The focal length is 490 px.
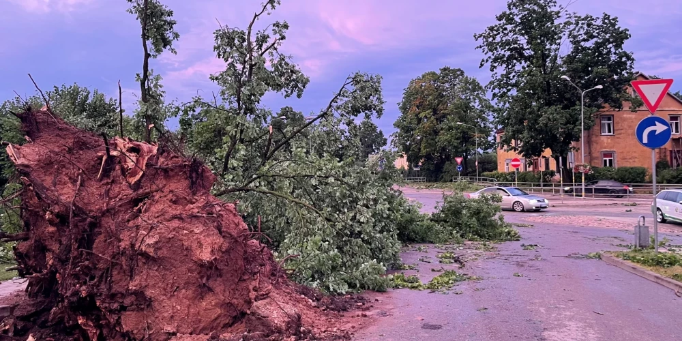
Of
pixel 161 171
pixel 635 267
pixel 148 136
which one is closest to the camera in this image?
pixel 161 171

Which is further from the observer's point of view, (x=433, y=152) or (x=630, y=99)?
(x=433, y=152)

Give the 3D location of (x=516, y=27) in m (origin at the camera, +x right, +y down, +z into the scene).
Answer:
(14.02, -11.41, 38.75)

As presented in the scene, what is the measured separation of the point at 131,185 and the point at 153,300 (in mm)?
1361

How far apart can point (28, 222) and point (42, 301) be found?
2.87ft

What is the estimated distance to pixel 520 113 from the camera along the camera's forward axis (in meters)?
38.4

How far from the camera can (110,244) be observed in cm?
493

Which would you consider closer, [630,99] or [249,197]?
[249,197]

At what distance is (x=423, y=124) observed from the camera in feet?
195

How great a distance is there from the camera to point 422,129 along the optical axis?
59469 millimetres

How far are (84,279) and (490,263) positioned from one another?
26.9ft

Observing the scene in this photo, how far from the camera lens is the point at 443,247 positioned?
1314 centimetres

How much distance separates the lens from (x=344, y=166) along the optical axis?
918cm

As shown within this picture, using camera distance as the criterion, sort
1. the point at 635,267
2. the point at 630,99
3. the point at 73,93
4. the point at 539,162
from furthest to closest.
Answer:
the point at 539,162 > the point at 630,99 > the point at 73,93 > the point at 635,267

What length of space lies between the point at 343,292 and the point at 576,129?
33.8 meters

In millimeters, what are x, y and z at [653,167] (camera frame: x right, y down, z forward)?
(6356, -62, 9867)

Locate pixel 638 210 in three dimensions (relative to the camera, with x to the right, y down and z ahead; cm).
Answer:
(1482, 199, 2422)

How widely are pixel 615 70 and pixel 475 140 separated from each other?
66.4ft

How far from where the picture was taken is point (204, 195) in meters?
5.55

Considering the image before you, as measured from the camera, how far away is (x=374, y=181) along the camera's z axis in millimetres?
10117

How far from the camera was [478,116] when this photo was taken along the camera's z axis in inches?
2240

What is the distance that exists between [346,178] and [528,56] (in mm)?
35063

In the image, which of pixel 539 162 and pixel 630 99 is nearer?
pixel 630 99
